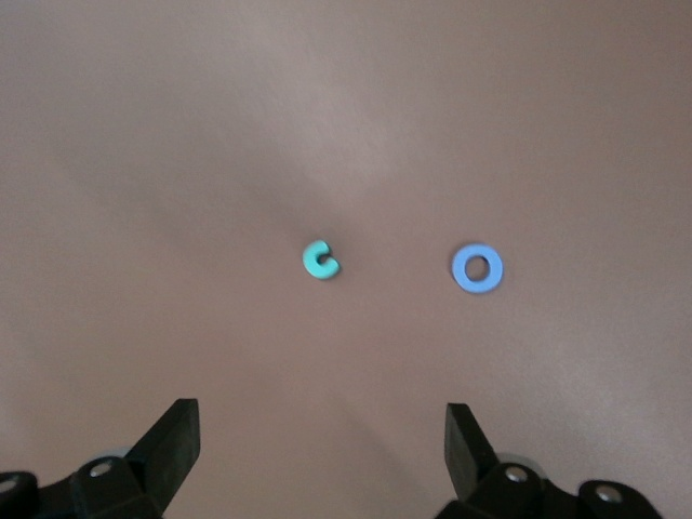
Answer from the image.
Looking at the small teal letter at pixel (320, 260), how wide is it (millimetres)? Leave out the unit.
20

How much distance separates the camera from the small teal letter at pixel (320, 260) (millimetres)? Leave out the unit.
303

